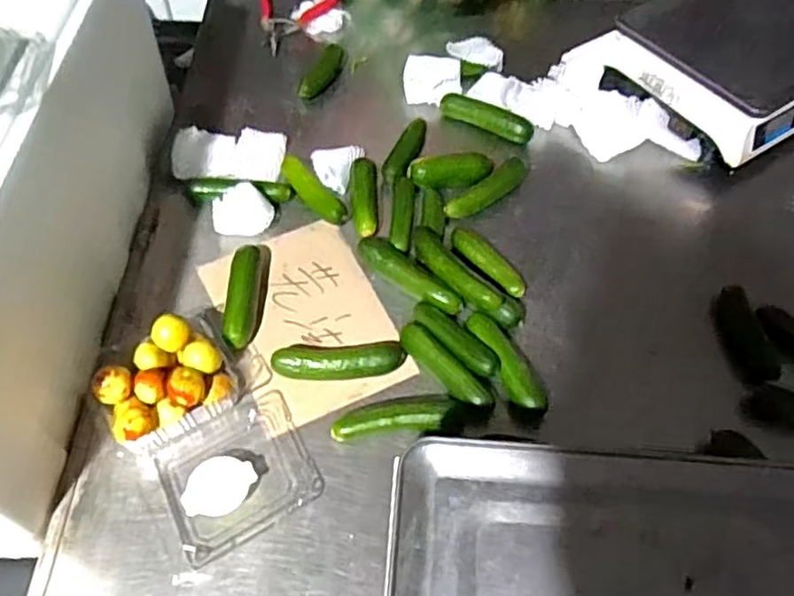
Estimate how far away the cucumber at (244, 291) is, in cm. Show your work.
Endpoints: (251, 245), (235, 351)
Physical span ≈ 11.6 cm
Span in pixels = √((251 − 235)² + (351 − 245)²) = 107 px
Focal length ≈ 650 px
Distance from the camera = focal length × physical span / span in pixels = 650 × 11.6 / 107 = 70.5 cm
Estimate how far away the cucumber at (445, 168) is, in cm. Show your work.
Endpoints: (407, 176), (493, 166)
Physical span ≈ 10.8 cm
Span in pixels = √((493 − 407)² + (176 − 166)²) = 87 px
Distance from the camera = focal length × physical span / span in pixels = 650 × 10.8 / 87 = 80.7 cm
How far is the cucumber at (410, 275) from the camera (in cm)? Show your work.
Endpoints: (360, 240), (457, 314)
Physical span ≈ 13.5 cm
Span in pixels = √((457 − 360)² + (314 − 240)²) = 122 px
Distance from the camera = focal length × physical span / span in pixels = 650 × 13.5 / 122 = 71.9 cm
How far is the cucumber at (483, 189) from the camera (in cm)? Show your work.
Endpoints: (449, 218), (526, 163)
Physical span ≈ 11.7 cm
Span in pixels = √((526 − 449)² + (218 − 163)²) = 95 px
Distance from the camera = focal length × physical span / span in pixels = 650 × 11.7 / 95 = 80.1 cm
